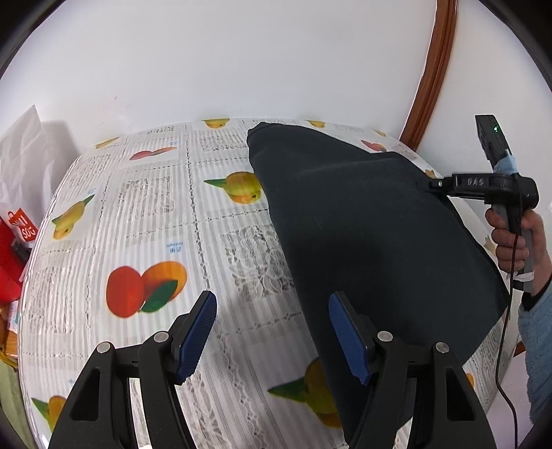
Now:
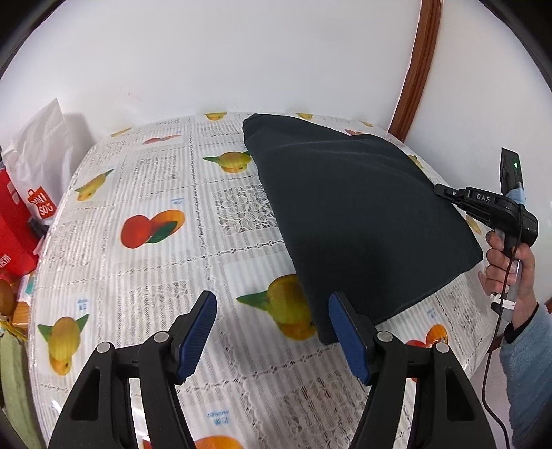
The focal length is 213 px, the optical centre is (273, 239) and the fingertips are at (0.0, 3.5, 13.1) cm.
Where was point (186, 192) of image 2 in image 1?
[186, 233]
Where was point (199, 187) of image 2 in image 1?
[203, 225]
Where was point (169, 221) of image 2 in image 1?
[167, 280]
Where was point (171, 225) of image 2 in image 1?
[170, 285]
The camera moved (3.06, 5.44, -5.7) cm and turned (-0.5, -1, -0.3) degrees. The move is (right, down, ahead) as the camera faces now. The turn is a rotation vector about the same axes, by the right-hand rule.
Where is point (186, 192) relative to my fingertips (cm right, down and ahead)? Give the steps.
In image 1: (186, 233)
Lens distortion: too large to triangulate
Depth by eye ≈ 26.3 cm
Right of the camera ≈ -11.6 cm
Down from the camera ≈ -6.3 cm
From the fingertips = (right, down, depth) − fingertips = (-11.6, -6.3, 26.3) − (0.0, 3.5, 13.1) = (-11.6, -9.8, 13.2) cm
Is that point where the fingertips would close? no
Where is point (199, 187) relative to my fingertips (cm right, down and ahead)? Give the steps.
In image 1: (203, 225)
Lens distortion: too large to triangulate
Depth by eye ≈ 27.2 cm
Right of the camera ≈ -10.1 cm
Down from the camera ≈ -7.2 cm
From the fingertips = (right, down, depth) − fingertips = (-10.1, -7.2, 27.2) − (0.0, 3.5, 13.1) = (-10.1, -10.7, 14.1) cm
Is that point where the fingertips would close? no
